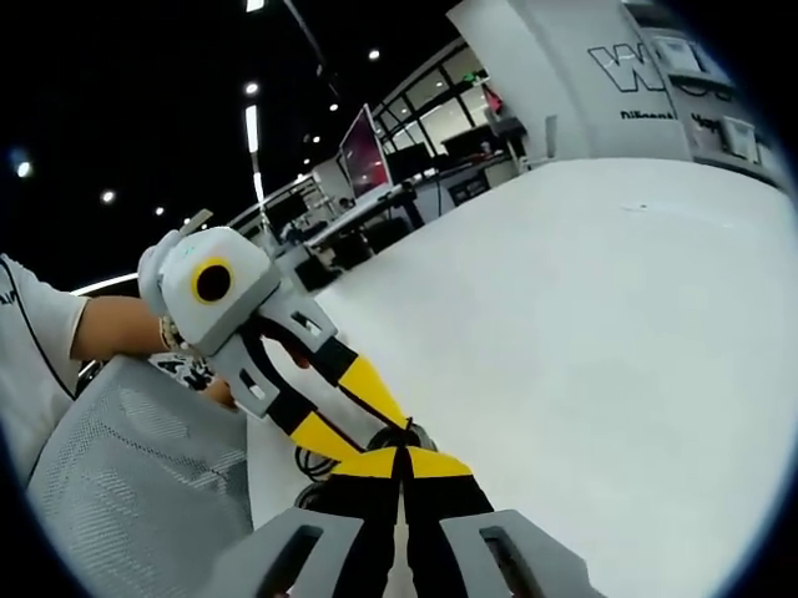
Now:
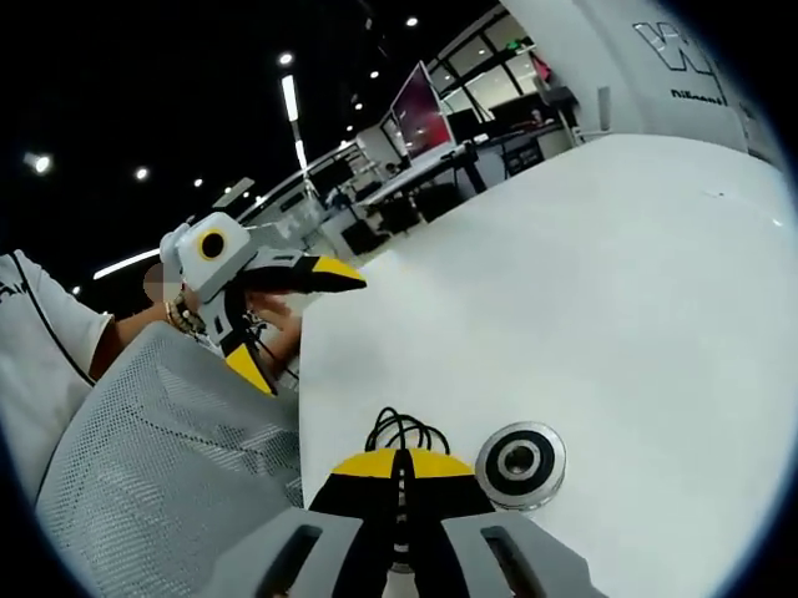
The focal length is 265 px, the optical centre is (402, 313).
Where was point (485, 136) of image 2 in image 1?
[434, 170]
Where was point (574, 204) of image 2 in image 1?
[493, 239]
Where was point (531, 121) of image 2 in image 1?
[480, 153]
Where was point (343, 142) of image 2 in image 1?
[300, 175]
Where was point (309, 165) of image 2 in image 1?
[266, 198]
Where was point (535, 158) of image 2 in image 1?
[482, 189]
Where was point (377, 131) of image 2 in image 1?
[333, 164]
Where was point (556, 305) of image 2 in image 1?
[456, 333]
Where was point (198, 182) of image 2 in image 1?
[160, 210]
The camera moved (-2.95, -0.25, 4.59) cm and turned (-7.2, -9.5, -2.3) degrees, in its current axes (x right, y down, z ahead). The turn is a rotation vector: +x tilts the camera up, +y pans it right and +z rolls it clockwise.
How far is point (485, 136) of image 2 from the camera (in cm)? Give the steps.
Match in image 1: (434, 170)
Lens distortion: too large to triangulate
Estimated depth: about 185.4 cm
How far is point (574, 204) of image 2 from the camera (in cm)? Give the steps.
Match in image 1: (493, 239)
Lens distortion: too large to triangulate
Estimated depth: about 27.3 cm
